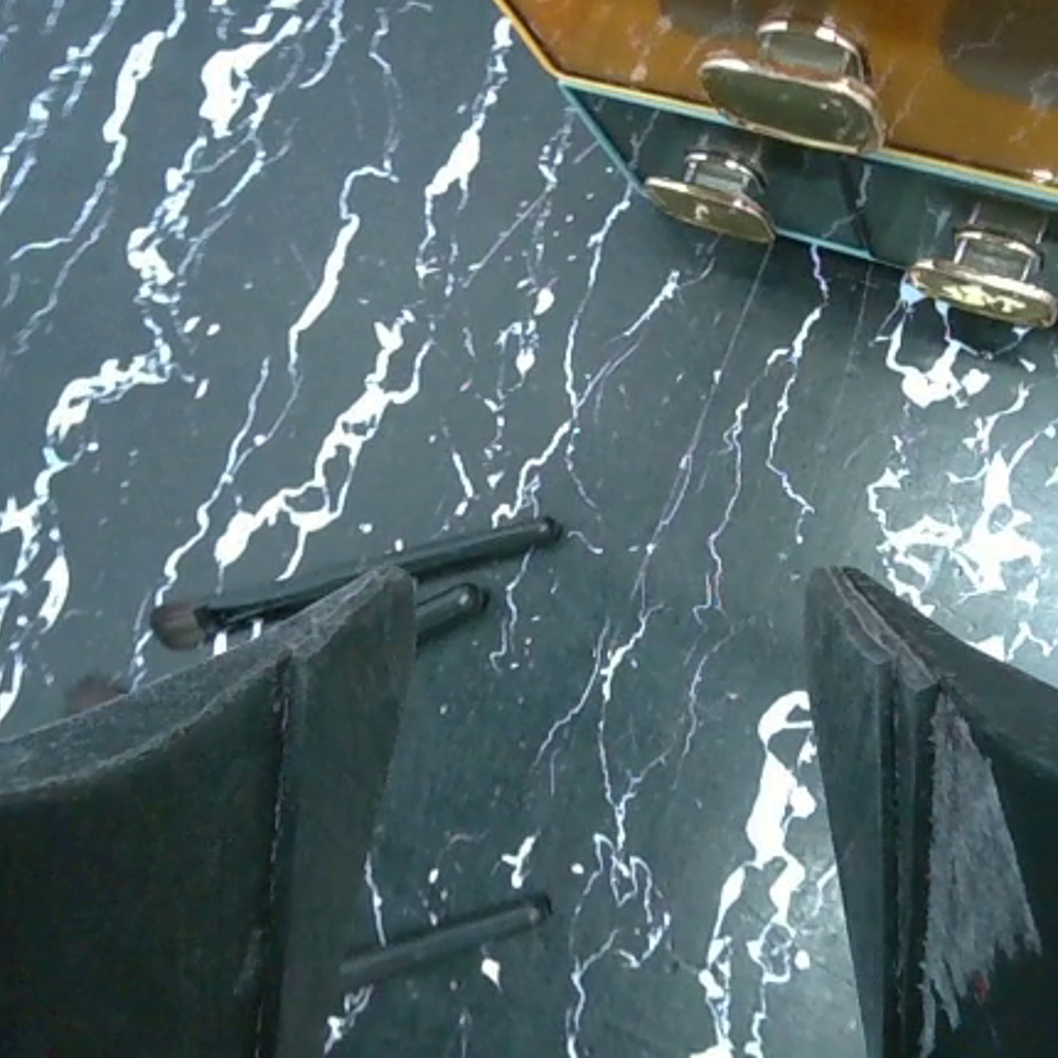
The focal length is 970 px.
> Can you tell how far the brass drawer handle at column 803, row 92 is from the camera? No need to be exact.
The camera is 19 cm from the brass drawer handle at column 803, row 92.
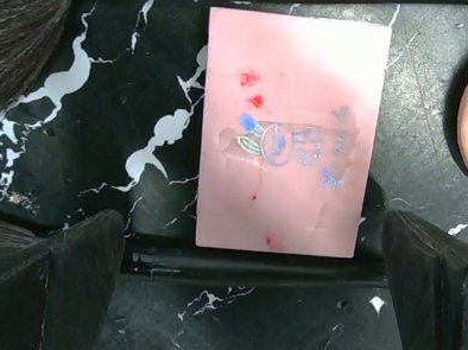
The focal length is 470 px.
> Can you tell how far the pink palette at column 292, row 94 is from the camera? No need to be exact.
The camera is 14 cm from the pink palette at column 292, row 94.
